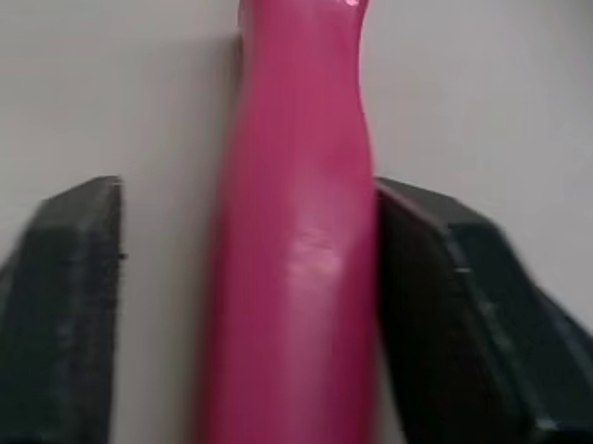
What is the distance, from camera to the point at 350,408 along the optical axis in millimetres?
81

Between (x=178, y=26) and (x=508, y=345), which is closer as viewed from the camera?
(x=508, y=345)

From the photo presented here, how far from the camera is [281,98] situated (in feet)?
0.30

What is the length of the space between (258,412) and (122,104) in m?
0.05

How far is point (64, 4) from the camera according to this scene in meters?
0.11

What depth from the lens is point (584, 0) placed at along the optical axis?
0.12 meters

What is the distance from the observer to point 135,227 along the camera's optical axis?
98 mm

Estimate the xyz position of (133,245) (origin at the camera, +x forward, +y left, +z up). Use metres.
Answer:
(0.097, 0.023, -0.003)

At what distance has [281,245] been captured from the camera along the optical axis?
0.08m

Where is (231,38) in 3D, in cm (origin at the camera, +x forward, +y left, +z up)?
(11.0, 1.0, 2.9)

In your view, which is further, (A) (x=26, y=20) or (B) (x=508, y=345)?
(A) (x=26, y=20)

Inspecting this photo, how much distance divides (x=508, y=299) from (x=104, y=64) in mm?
69

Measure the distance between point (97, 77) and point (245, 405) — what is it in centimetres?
5.5

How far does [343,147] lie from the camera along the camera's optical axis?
0.297ft

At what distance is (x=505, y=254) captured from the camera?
0.07m

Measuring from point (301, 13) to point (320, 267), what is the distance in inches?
1.44

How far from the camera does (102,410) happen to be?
74 millimetres

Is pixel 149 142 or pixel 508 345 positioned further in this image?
pixel 149 142

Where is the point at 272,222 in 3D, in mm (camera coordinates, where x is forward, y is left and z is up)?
(85, 3, 0)

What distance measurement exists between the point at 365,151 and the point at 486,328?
33 millimetres
